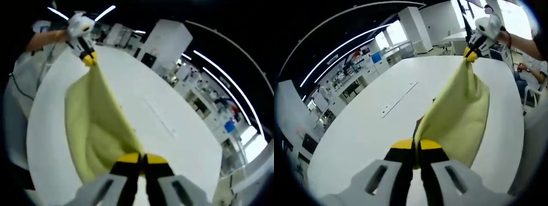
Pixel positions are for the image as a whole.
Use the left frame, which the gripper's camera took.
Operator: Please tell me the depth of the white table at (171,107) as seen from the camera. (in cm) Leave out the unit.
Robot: 60.5
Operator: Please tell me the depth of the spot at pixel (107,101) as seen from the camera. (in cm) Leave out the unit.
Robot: 17.7
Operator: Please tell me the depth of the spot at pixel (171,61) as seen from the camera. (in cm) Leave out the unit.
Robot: 237.8
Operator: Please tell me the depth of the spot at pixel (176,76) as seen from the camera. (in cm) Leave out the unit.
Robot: 212.1
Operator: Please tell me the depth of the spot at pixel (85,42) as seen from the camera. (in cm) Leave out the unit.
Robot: 19.1
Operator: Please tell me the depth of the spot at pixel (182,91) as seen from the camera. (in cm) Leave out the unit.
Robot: 206.1
